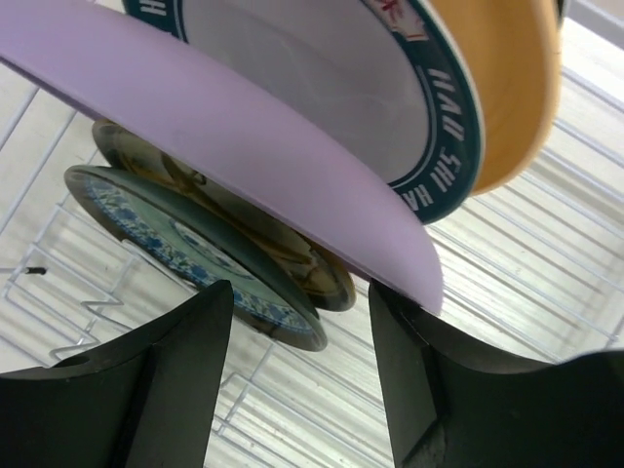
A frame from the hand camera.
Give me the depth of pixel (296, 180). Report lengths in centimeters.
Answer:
About 8.4 centimeters.
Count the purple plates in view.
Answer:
There is one purple plate.
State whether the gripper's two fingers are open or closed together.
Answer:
The gripper's fingers are open, with a gap between them.
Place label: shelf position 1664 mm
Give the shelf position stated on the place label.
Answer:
1664 mm
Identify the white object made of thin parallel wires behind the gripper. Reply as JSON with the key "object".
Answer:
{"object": "dish rack"}
